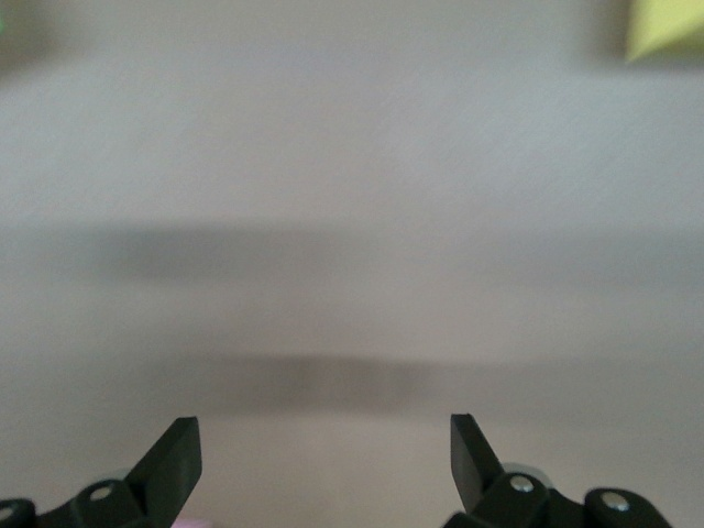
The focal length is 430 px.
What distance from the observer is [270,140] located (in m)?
0.218

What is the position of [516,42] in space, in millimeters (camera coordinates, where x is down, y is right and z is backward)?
(-111, 80, -210)

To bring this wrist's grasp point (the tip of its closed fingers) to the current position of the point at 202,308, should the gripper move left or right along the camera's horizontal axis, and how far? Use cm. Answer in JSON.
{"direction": "left", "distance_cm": 7.2}

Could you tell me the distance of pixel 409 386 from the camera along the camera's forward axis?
0.788 feet

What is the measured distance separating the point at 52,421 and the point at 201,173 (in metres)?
0.170

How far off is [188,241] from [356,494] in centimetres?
17.6

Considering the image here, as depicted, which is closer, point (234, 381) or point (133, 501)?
point (133, 501)

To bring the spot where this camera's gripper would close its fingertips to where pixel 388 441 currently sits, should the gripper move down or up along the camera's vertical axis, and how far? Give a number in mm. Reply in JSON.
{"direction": "down", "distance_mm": 42}

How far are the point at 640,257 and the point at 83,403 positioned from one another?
322 mm

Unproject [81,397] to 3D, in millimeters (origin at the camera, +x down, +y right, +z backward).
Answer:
(76, -156, -241)

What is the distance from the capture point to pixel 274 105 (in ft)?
0.705

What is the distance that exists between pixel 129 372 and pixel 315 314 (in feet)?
0.365

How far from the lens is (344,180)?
0.725 feet

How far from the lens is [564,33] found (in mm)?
209

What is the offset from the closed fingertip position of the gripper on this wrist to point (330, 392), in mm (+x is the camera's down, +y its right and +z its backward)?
(12, -3, -77)

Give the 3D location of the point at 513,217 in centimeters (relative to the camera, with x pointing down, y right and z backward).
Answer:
(-2.6, 8.4, -22.4)

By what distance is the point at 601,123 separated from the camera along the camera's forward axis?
0.216 m

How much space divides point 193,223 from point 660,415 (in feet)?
0.933

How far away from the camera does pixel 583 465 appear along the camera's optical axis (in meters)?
0.249

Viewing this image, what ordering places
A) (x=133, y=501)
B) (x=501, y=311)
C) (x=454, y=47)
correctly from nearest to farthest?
(x=133, y=501), (x=454, y=47), (x=501, y=311)

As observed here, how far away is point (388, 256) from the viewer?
8.97 inches

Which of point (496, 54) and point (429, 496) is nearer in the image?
point (496, 54)

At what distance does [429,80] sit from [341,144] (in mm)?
54

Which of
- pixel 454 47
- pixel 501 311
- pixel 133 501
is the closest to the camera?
pixel 133 501

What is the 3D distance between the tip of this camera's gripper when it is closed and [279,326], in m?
0.081

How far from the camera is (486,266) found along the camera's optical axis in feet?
0.750

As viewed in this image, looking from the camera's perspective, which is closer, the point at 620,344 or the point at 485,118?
the point at 485,118
